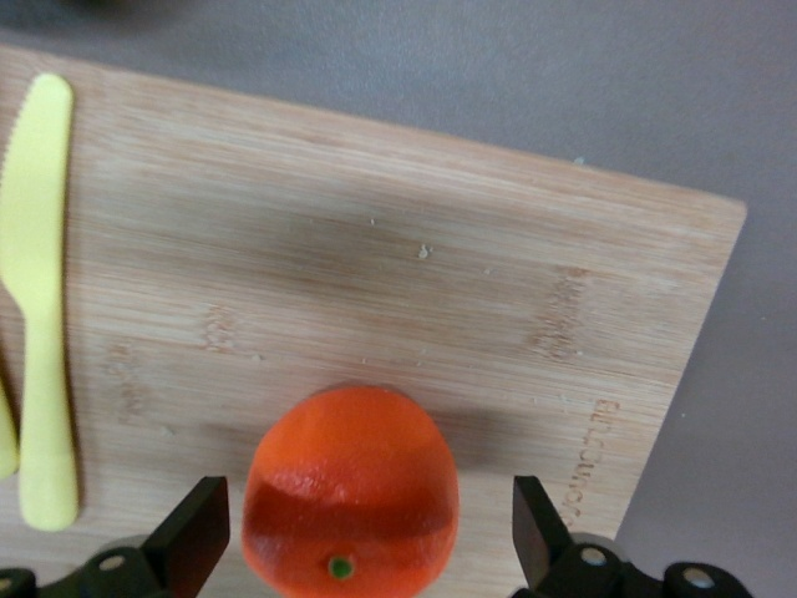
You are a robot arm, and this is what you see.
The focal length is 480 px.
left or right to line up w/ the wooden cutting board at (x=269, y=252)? Left.
